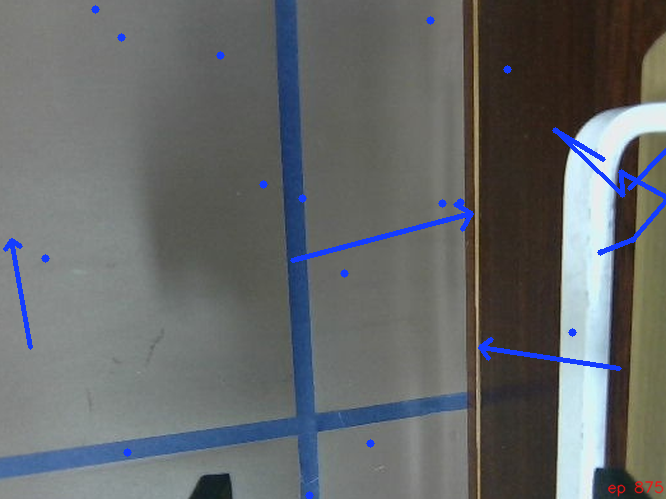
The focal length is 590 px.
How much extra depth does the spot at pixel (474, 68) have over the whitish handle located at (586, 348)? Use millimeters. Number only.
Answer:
136
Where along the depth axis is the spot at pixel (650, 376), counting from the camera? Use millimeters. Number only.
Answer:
170
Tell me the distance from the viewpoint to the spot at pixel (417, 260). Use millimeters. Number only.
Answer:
309
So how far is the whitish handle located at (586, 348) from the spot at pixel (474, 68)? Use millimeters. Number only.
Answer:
178
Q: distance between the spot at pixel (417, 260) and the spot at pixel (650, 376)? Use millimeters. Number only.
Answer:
151
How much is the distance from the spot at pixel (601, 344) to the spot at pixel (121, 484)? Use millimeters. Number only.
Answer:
235
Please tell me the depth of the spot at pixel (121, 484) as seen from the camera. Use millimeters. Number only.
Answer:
285
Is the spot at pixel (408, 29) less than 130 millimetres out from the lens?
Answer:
No.
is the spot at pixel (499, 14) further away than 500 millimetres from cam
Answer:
No.
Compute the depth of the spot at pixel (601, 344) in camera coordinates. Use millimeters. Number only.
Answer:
154
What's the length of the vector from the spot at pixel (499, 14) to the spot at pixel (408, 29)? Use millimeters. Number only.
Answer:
49
